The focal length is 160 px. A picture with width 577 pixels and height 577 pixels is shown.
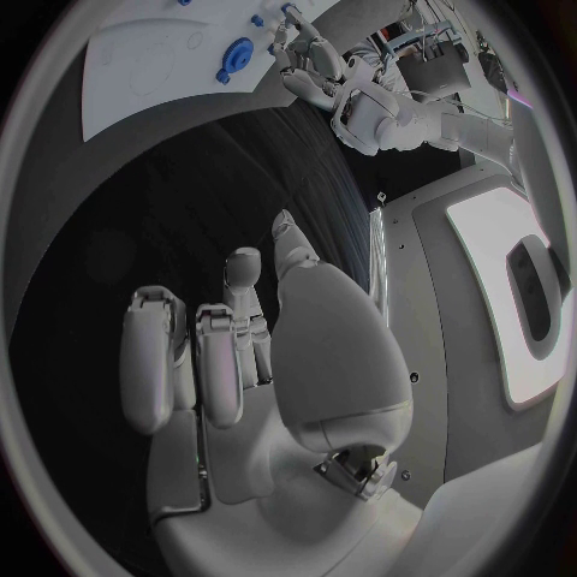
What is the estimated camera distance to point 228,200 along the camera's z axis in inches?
23.06

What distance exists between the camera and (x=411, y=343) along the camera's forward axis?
1106 mm

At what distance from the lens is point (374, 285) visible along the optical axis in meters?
1.68

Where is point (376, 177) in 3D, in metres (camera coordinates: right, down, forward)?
(1.615, -1.532, 2.299)

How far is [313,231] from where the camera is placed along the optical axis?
1.01 meters

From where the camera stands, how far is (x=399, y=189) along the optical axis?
2.26 m

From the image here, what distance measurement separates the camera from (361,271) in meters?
1.59

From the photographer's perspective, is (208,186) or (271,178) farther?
(271,178)

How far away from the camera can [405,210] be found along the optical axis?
206.7cm

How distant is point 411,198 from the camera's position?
2.08 metres

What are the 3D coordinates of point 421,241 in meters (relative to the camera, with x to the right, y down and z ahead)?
(1.714, -0.465, 1.562)

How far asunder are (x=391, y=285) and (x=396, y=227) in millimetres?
975

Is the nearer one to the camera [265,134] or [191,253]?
[191,253]

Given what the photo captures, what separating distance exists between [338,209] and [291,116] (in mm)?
839

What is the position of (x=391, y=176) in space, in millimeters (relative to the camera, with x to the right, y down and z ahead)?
(1843, -1531, 2175)

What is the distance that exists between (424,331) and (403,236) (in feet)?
4.09

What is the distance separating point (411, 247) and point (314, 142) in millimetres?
1535

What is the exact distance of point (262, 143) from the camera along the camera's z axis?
0.80 meters

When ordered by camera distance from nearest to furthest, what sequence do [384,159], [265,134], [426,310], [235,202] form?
[235,202] < [265,134] < [426,310] < [384,159]

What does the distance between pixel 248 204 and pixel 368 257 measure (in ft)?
5.96

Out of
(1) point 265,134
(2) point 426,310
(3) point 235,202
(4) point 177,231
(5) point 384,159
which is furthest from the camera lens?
(5) point 384,159

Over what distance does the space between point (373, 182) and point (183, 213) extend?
301.8 centimetres
